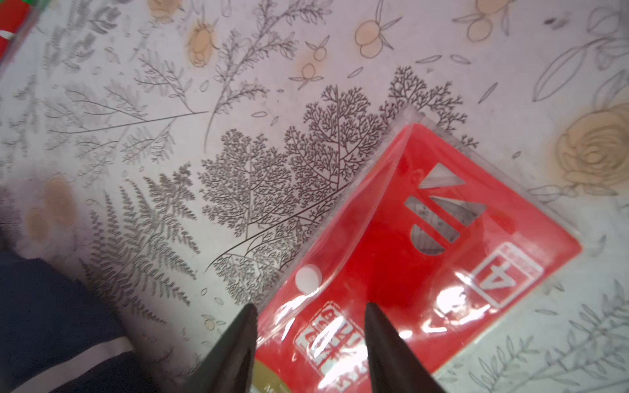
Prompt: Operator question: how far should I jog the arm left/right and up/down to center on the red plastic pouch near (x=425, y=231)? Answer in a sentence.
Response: Depth aside, aligning with the red plastic pouch near (x=425, y=231) needs a move of 2.0 inches right and 1.2 inches up.

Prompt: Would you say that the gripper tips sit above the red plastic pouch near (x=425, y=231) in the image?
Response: No.

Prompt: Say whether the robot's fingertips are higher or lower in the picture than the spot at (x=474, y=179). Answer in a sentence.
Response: The robot's fingertips are lower in the picture.

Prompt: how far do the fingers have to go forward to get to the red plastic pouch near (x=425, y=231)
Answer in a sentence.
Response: The gripper's remaining advance to be level with the red plastic pouch near (x=425, y=231) is 0.6 inches.

